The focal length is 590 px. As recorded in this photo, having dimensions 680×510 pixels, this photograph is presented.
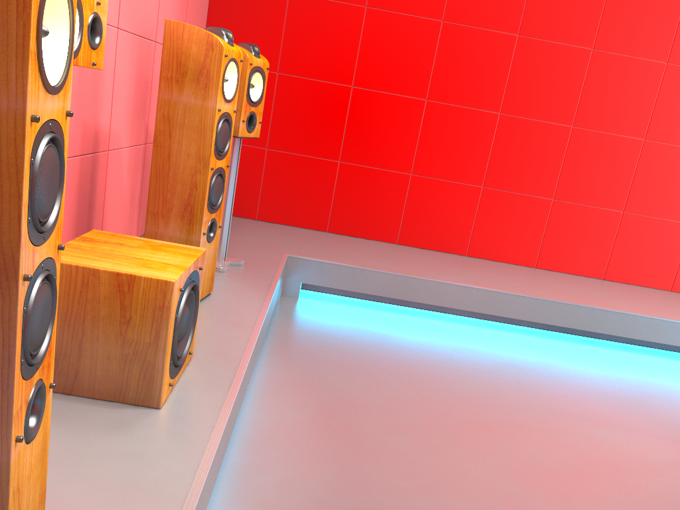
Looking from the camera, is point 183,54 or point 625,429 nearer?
point 183,54

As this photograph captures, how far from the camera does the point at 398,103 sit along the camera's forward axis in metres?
3.92

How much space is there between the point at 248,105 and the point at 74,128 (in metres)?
0.79

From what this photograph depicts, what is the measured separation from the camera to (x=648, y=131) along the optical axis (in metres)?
3.96

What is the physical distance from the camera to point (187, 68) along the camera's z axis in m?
2.10

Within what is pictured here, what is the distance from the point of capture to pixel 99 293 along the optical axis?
58.3 inches

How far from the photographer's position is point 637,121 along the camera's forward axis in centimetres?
394

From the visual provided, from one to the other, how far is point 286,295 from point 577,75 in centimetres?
239

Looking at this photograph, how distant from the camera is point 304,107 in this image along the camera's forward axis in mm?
3926

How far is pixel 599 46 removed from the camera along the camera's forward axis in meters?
3.83

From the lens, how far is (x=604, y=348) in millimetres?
3516

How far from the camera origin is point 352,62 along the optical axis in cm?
386

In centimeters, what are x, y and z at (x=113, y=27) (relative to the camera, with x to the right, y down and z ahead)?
(-91, -91, 235)

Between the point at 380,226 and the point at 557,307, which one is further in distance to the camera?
the point at 380,226

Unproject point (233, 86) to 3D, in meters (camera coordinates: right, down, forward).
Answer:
(-0.41, -0.64, 2.25)

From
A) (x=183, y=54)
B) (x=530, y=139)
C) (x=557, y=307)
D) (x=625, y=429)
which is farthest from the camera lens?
(x=530, y=139)

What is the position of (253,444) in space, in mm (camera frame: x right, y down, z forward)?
(-282, 617, 1916)

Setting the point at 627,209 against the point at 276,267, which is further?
the point at 627,209

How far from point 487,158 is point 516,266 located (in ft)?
2.58

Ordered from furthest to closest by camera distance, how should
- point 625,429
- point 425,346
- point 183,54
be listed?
point 425,346
point 625,429
point 183,54

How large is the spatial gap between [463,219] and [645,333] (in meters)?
1.34

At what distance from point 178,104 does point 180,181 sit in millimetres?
279

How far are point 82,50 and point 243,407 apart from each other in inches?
50.2
